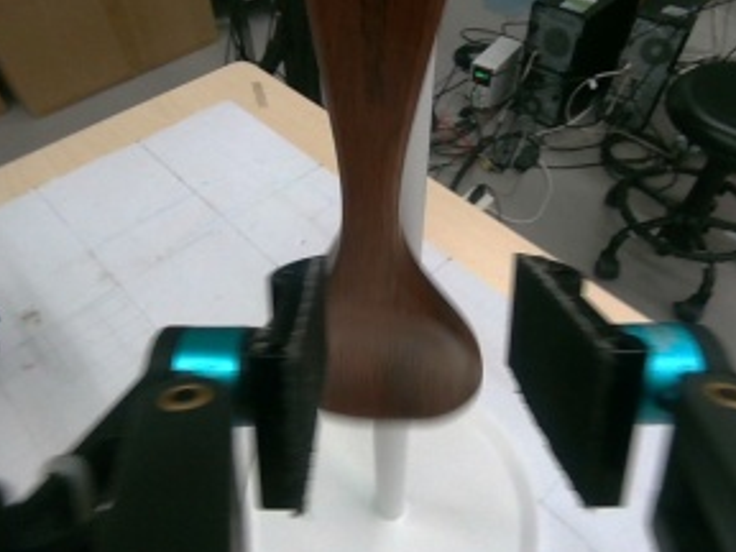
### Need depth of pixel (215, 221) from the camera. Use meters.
Approximately 0.59 m.

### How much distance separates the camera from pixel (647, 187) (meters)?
Roughly 1.43 m from the viewpoint.

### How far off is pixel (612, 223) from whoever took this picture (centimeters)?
That's 153 cm.

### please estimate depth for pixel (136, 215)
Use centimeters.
Approximately 60 cm.

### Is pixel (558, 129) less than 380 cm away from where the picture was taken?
yes

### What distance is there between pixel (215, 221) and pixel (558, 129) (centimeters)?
They're about 147 cm apart.

